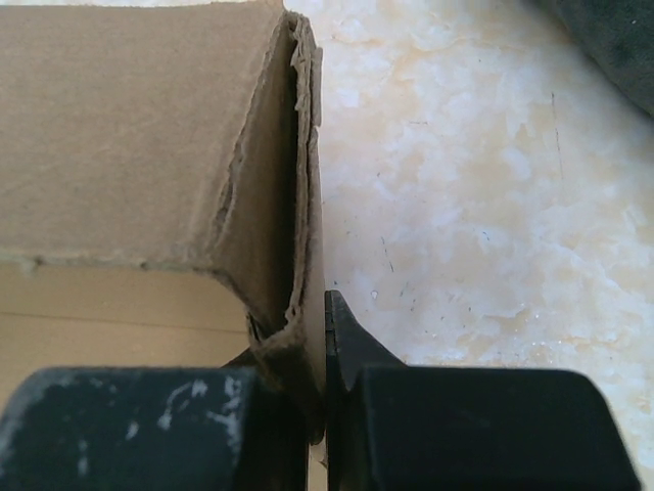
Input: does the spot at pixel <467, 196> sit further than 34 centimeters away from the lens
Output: No.
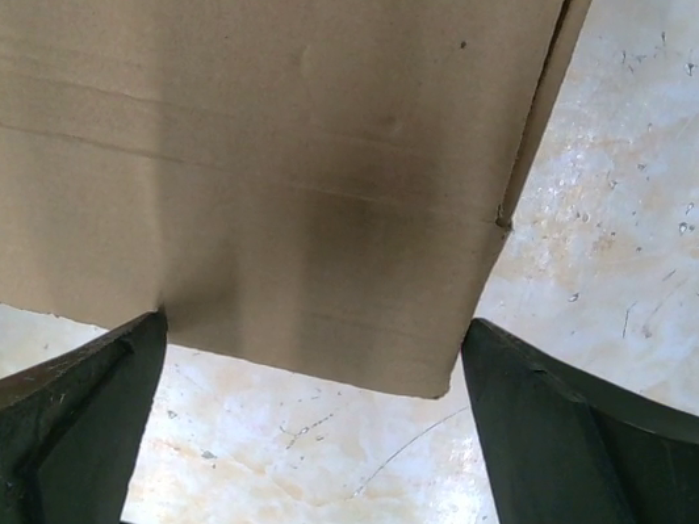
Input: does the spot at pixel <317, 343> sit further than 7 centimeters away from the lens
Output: Yes.
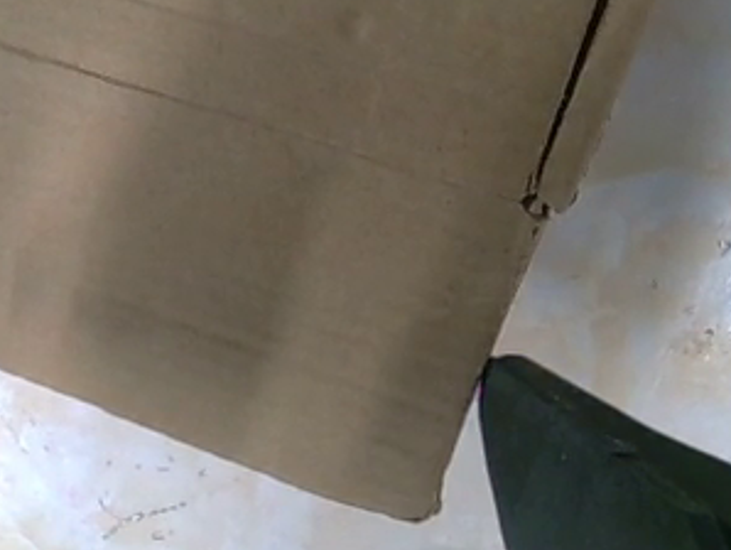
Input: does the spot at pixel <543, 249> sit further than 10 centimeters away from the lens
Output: Yes.
